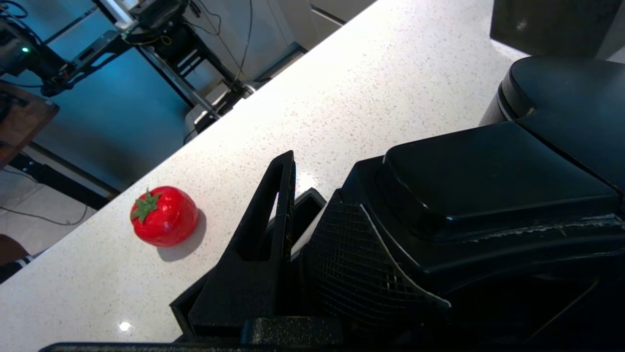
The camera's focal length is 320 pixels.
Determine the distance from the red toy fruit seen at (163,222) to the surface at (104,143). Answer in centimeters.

151.9 centimeters

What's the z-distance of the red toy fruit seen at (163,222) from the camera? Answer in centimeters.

38.2 centimeters

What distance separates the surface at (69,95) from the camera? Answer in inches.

54.4 inches

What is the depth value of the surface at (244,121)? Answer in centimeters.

51.3 centimeters

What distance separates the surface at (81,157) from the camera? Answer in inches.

62.2 inches

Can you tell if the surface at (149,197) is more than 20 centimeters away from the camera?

yes

